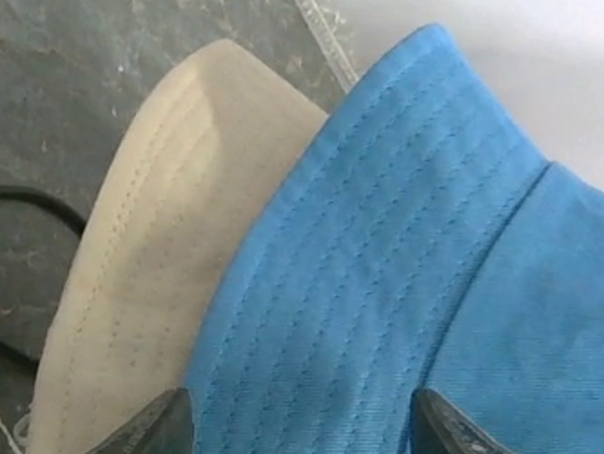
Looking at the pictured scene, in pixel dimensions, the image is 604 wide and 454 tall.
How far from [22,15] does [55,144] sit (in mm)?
54

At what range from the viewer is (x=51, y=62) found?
0.32 m

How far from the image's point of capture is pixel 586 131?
2.676ft

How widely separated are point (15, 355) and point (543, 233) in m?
0.21

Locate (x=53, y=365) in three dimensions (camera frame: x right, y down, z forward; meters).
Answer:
(-0.059, 0.033, 0.167)

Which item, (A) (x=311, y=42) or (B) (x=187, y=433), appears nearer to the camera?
(B) (x=187, y=433)

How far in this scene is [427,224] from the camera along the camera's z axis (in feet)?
0.58

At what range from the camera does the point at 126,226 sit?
181mm

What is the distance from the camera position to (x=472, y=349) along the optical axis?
16.9cm

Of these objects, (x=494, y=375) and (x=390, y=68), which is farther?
(x=390, y=68)

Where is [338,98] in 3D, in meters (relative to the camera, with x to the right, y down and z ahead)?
(0.036, -0.124, 0.715)

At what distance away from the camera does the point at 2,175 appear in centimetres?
29.0

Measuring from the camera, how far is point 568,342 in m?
0.17

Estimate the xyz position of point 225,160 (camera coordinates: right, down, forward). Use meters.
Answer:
(-0.021, -0.018, 0.198)

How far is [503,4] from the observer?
613mm

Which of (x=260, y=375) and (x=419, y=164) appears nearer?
(x=260, y=375)

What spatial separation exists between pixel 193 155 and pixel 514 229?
0.09 metres

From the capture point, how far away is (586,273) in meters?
0.18

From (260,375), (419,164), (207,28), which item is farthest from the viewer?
(207,28)

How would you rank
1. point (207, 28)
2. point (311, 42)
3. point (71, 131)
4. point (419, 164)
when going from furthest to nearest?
point (311, 42) > point (207, 28) > point (71, 131) > point (419, 164)

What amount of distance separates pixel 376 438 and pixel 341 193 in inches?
2.37
